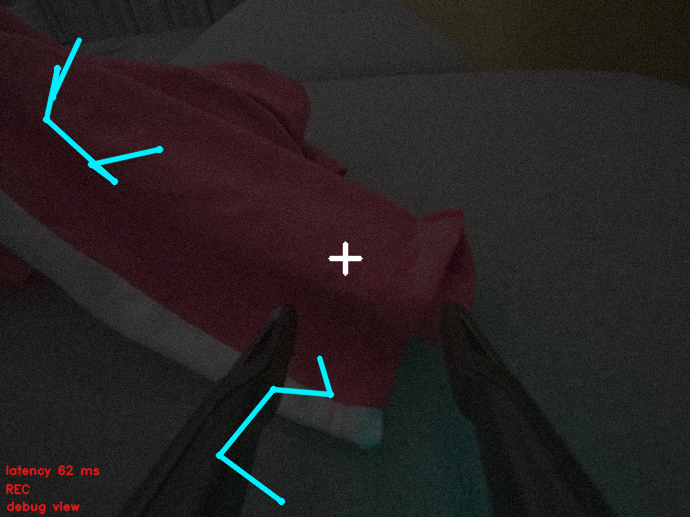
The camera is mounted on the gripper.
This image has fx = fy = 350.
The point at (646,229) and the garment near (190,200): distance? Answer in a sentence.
The distance from the point at (646,229) to the garment near (190,200) is 213 millimeters.

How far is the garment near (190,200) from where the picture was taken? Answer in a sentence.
Measured from the camera, the garment near (190,200) is 130 millimeters away.

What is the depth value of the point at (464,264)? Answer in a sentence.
Looking through the camera, the point at (464,264) is about 145 millimeters away.

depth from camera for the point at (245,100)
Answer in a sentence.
Measured from the camera, the point at (245,100) is 163 millimeters away.

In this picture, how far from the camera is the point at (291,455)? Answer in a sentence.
The point at (291,455) is at a depth of 116 millimeters.

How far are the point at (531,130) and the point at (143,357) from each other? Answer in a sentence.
In the real scene, the point at (531,130) and the point at (143,357) are separated by 274 millimeters, point to point.

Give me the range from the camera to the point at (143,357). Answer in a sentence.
From where the picture was taken, the point at (143,357) is about 145 millimeters away.

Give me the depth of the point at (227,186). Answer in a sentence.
The estimated depth of the point at (227,186) from the camera is 134 millimeters.

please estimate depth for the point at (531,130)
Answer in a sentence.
The depth of the point at (531,130) is 252 millimeters.

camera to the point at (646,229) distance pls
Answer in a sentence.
The estimated depth of the point at (646,229) from the camera is 173 millimeters.

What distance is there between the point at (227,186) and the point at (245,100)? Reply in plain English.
Straight-line distance, the point at (227,186) to the point at (245,100): 52 millimeters.

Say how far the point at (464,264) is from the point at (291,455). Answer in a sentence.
Between the point at (464,264) and the point at (291,455), the distance is 98 millimeters.

